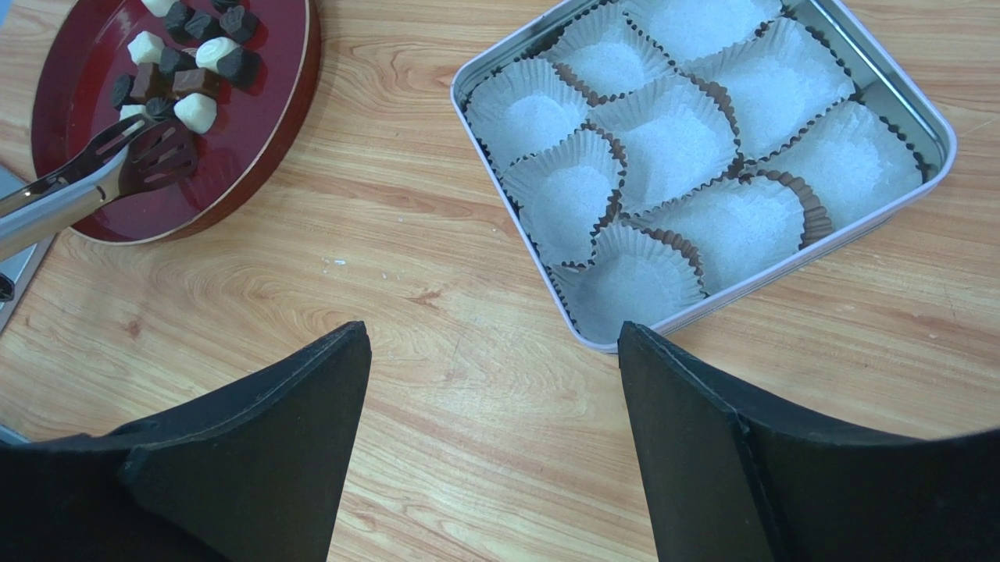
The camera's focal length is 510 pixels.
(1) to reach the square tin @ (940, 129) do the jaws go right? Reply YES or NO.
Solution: YES.
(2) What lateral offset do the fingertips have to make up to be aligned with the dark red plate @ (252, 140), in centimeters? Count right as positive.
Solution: -19.4
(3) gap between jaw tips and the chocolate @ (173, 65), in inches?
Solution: 17.1
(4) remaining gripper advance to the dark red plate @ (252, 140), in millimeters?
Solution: 260
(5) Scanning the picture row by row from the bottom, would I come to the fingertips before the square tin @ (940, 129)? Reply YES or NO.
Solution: YES.
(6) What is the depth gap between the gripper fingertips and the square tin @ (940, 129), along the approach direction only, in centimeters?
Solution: 10.3
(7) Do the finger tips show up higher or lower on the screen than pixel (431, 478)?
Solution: Higher.
